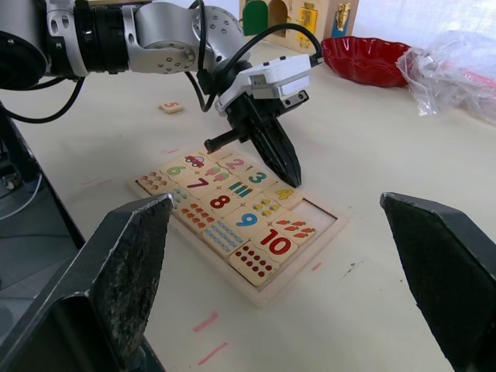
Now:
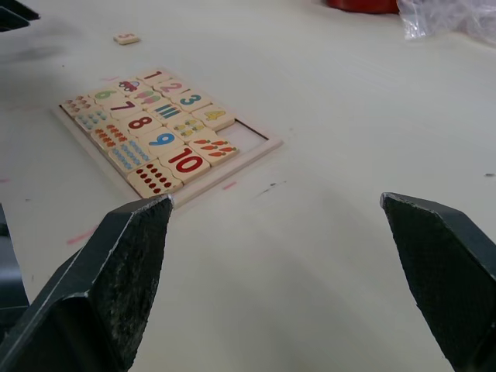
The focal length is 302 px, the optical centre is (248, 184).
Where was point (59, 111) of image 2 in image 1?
[136, 187]
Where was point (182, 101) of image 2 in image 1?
[250, 178]
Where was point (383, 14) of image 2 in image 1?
[391, 87]
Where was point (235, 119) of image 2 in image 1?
[303, 198]
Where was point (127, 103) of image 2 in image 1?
[200, 180]
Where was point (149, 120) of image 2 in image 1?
[227, 199]
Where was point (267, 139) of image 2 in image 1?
[336, 218]
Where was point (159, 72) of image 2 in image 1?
hidden
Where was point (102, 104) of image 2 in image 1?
[177, 181]
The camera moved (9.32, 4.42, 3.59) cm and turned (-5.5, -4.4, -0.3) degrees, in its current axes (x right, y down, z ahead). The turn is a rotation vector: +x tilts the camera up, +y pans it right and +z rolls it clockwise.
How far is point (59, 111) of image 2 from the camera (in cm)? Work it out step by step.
Match in image 1: (136, 187)
Lens distortion: small
Without the rotation = (136, 187) rotated by (5.5, 4.4, 0.3) degrees = (161, 158)
Shift in x = 161 - 59 = 102 px
Pixels from centre = 161 - 248 = -87 px
Depth = (focal length · move right - pixels from centre · move ahead) / shift = (302 · 9.32 - (-87) · 3.59) / 102 = (2814.64 - (-312.33)) / 102 = 3126.97 / 102 = 30.7 cm
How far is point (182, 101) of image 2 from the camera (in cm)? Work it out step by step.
Match in image 1: (250, 178)
Lens distortion: small
Without the rotation = (250, 178) rotated by (5.5, 4.4, 0.3) degrees = (273, 149)
Shift in x = 273 - 182 = 91 px
Pixels from centre = 273 - 248 = 25 px
Depth = (focal length · move right - pixels from centre · move ahead) / shift = (302 · 9.32 - 25 · 3.59) / 91 = (2814.64 - 89.75) / 91 = 2724.89 / 91 = 29.9 cm
